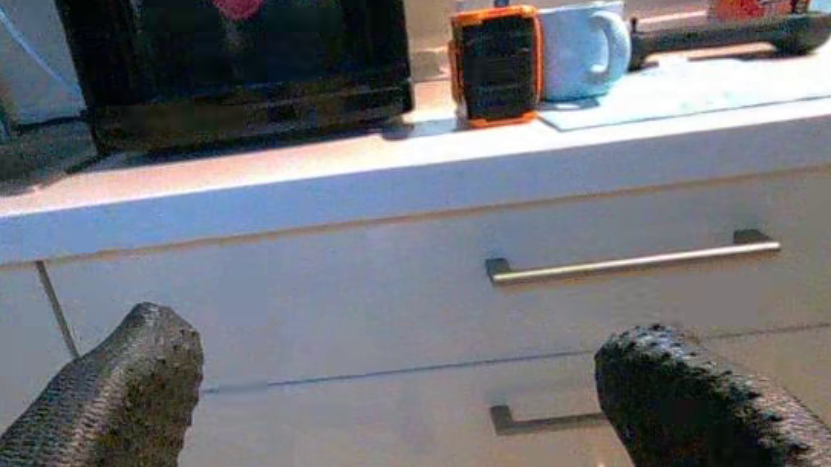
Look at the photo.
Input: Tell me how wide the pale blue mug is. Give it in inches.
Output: Approx. 2.6in.
